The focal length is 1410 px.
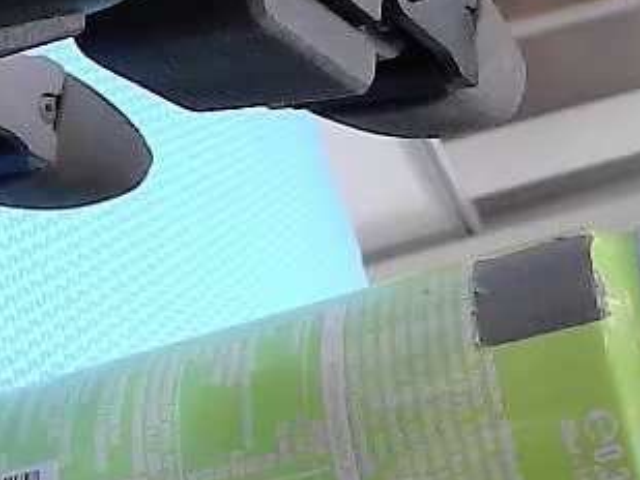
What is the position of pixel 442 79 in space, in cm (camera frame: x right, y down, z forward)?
(1.5, -2.0, 17.0)

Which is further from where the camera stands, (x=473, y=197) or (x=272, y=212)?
(x=473, y=197)

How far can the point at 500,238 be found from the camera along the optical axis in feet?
7.898

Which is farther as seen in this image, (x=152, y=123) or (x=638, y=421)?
(x=152, y=123)

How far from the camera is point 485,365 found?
188mm

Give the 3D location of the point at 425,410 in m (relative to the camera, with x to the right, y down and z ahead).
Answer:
(0.014, 0.023, 0.189)

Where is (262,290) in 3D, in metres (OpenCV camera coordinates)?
(-0.020, 0.017, 0.481)

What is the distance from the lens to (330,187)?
0.624m

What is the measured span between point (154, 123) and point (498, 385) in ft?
0.867

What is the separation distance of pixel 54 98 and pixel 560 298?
73 mm

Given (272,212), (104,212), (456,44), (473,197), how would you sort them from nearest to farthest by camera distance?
(456,44)
(104,212)
(272,212)
(473,197)

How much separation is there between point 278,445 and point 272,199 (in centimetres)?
33.5

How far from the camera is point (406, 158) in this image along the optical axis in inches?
95.30

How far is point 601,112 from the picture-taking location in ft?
8.456

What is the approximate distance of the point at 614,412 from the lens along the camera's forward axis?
7.11 inches

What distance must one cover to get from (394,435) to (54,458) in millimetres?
53

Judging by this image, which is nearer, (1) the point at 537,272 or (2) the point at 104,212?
(1) the point at 537,272

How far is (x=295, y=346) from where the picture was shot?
7.96 inches

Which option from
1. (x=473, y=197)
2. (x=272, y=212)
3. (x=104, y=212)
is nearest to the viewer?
(x=104, y=212)

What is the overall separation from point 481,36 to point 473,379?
4.7 centimetres

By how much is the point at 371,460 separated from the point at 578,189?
95.79 inches

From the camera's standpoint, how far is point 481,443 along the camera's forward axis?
0.185m

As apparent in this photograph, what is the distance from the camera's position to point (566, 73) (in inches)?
99.44
